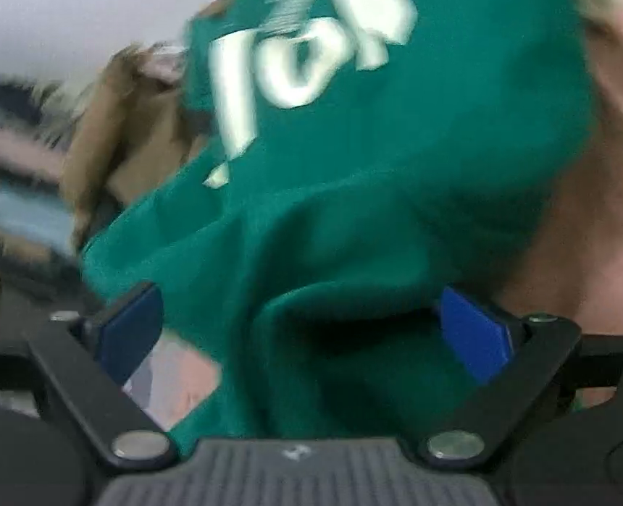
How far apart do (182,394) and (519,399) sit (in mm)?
646

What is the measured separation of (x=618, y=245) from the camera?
17.3cm

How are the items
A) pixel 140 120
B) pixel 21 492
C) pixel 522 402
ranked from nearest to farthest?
pixel 21 492, pixel 522 402, pixel 140 120

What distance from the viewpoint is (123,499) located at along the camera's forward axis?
51 millimetres

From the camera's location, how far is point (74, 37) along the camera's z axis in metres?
1.985

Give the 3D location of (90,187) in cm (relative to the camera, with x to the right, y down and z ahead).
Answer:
(-35.4, -9.6, 80.8)

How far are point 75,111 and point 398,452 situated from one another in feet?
7.639

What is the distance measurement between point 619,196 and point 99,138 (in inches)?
28.96

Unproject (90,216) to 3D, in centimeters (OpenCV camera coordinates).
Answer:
(-36.7, -5.2, 84.7)

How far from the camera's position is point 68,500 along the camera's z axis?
4.9 cm

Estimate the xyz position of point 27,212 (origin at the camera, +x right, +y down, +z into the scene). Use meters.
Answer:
(-0.992, -0.113, 1.704)

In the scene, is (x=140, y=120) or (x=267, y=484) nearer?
(x=267, y=484)

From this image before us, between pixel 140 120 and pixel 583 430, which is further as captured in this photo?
pixel 140 120

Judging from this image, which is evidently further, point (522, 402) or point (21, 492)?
point (522, 402)

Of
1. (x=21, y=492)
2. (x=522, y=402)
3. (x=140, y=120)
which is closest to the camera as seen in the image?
(x=21, y=492)

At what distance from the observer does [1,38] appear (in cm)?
197.5

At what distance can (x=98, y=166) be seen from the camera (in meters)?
0.783

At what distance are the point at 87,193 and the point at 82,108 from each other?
4.917 feet

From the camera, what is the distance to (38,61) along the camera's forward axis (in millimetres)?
2090

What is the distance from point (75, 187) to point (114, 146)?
0.110 meters

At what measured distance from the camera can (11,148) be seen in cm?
164.0

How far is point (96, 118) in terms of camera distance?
2.429ft

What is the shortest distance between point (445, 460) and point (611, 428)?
22 millimetres
